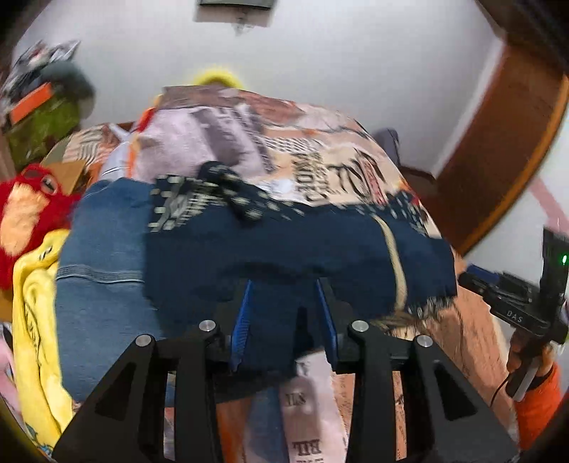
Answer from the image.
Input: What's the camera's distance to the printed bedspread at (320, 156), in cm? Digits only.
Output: 50.0
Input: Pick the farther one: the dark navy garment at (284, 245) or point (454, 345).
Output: point (454, 345)
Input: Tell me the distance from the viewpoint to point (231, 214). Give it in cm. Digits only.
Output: 21.7
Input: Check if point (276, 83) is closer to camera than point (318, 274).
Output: no
